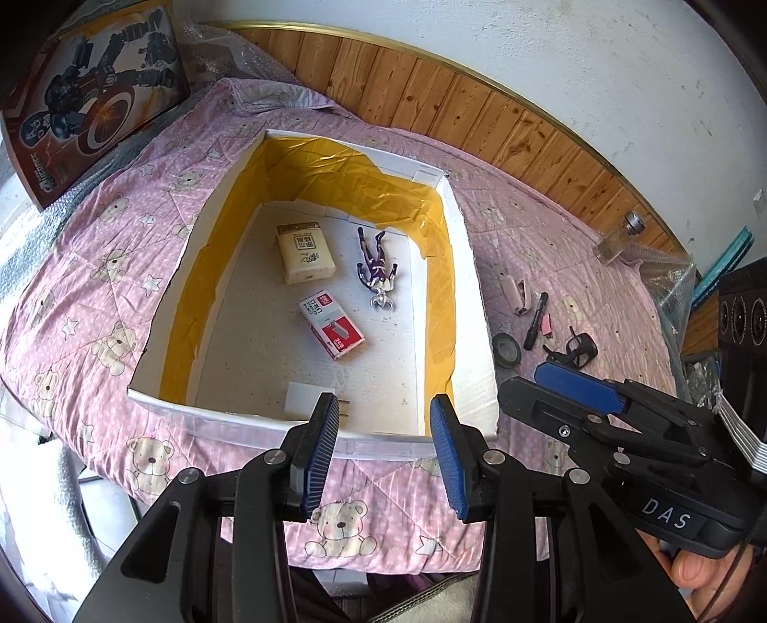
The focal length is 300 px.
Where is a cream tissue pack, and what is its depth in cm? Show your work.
Location: (307, 258)
Edge pixels: (280, 256), (328, 247)
Span in the image = √((328 − 280)² + (256 − 247)²) = 49 px
Real span ≈ 5.4 cm
Depth = focal length × real span / span in the image = 300 × 5.4 / 49 = 33.1 cm
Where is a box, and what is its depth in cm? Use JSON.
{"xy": [460, 268], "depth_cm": 25.6}
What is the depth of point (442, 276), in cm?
28.9
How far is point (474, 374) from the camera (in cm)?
20.7
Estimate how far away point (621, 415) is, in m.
0.122
